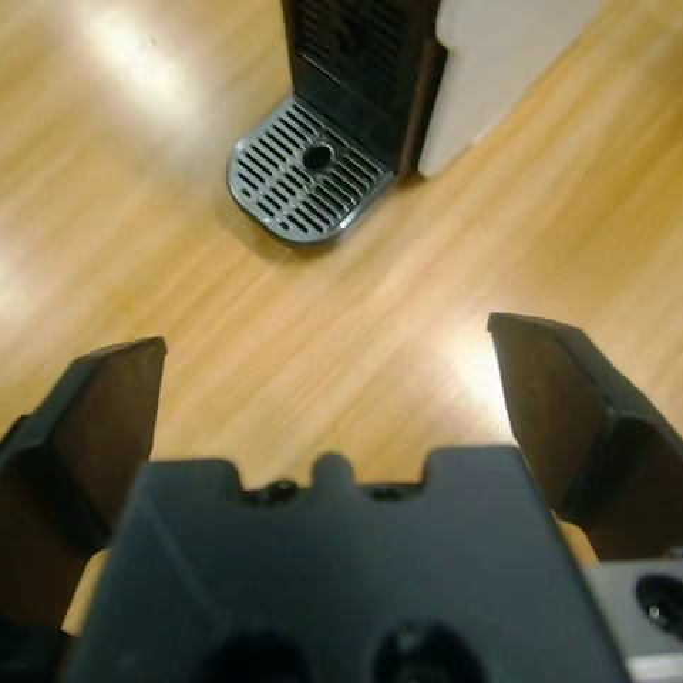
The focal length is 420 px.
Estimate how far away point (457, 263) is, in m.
0.259
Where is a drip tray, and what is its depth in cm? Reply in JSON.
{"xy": [299, 174], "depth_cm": 24.7}
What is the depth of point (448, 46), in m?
0.168
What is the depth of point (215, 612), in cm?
4.2
